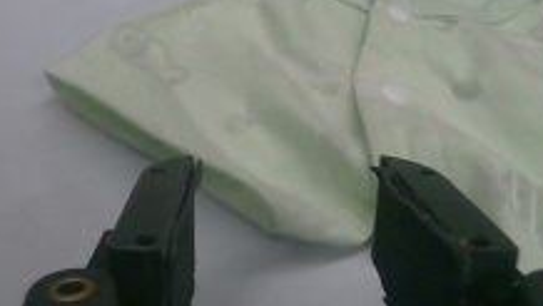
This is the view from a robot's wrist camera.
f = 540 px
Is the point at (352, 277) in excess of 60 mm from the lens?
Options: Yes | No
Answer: Yes
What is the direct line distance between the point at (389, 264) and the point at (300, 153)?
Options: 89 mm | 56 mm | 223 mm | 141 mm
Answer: 56 mm
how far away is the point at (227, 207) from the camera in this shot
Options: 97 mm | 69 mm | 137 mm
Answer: 137 mm
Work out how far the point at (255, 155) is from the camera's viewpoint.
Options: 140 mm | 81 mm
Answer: 140 mm
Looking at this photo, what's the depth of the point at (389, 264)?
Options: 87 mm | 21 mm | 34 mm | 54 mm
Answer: 87 mm
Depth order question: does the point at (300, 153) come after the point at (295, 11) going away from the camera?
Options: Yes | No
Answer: No
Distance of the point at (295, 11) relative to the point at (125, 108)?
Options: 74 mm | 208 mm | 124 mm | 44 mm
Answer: 74 mm
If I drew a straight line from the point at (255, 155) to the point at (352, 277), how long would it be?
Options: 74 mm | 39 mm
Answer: 39 mm
